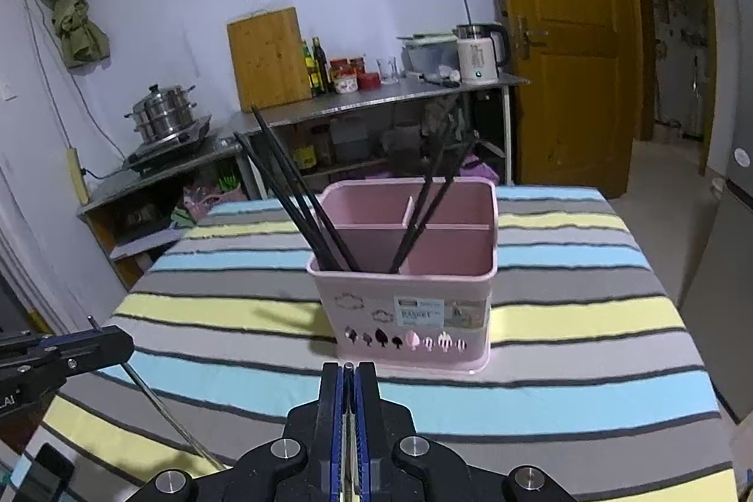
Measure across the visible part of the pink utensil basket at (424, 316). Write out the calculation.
Actual size: about 16.7 cm
Edges: (396, 365), (406, 179)
Size in the image = sqrt((406 - 396)^2 + (365 - 179)^2) = 186 px
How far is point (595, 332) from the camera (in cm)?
29.4
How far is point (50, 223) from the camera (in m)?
1.010
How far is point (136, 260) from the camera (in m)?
1.483
